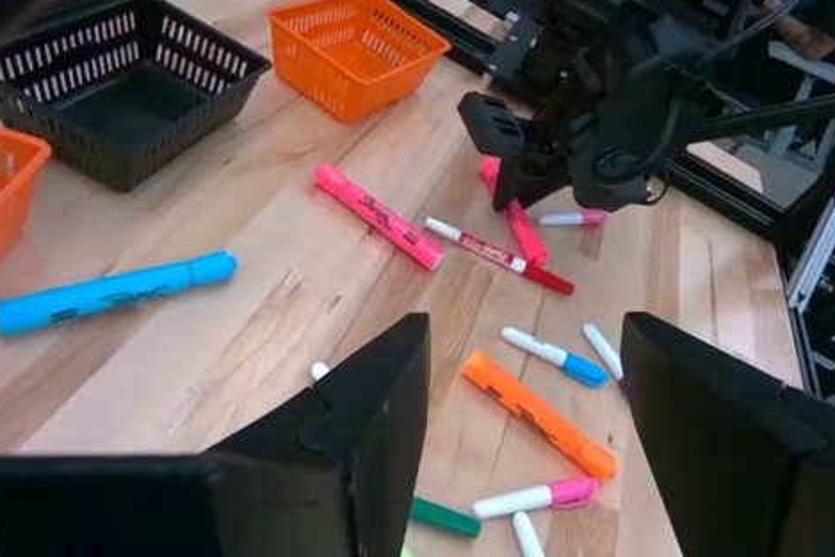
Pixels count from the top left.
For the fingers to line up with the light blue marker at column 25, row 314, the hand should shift 9.4 inches left.
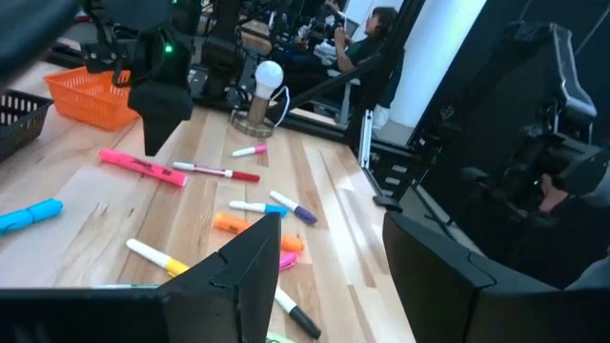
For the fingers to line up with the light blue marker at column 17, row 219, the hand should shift 11.3 inches left.
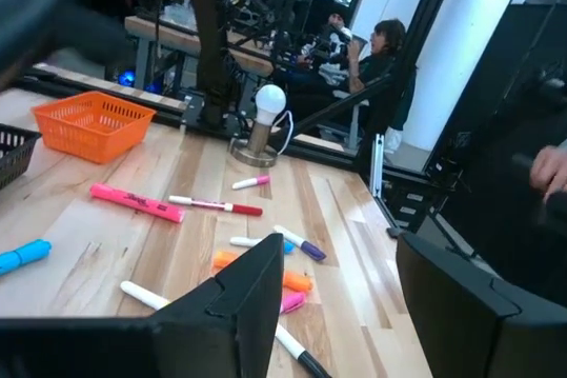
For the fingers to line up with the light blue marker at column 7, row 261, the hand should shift 11.2 inches left.
